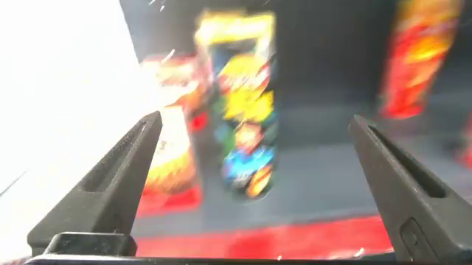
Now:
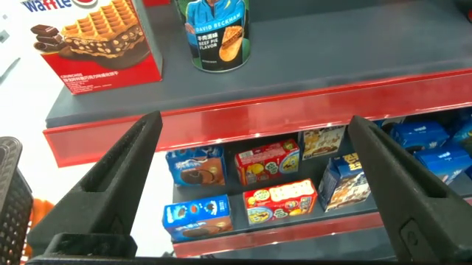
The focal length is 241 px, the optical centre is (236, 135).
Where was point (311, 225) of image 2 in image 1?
out of view
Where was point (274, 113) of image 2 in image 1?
[296, 241]
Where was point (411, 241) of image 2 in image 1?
on the gripper
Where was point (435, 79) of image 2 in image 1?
hidden
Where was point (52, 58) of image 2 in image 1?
hidden
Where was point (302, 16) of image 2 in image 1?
[315, 146]
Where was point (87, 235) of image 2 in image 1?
on the gripper
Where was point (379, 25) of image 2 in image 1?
hidden
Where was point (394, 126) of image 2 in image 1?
hidden
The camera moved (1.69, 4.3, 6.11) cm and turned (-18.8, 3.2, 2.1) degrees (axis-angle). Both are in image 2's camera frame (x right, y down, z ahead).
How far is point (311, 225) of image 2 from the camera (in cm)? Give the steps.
Match in image 1: out of view, so can't triangulate
Depth ≈ 53.6 cm
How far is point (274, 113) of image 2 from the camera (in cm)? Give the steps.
Match in image 1: (296, 241)
Lens distortion: small
Corrected for the turn = (296, 241) rotated by (18.8, -3.2, -2.1) degrees = (280, 153)
Disparity in y = 153 - 113 = 40 px
Pixels from centre = 153 - 135 = 18 px
Depth = (focal length · move down - pixels from centre · move ahead) / disparity = (241 · 4.3 - 18 · 6.11) / 40 = (1036.3 - 109.98) / 40 = 926.32 / 40 = 23.2 cm
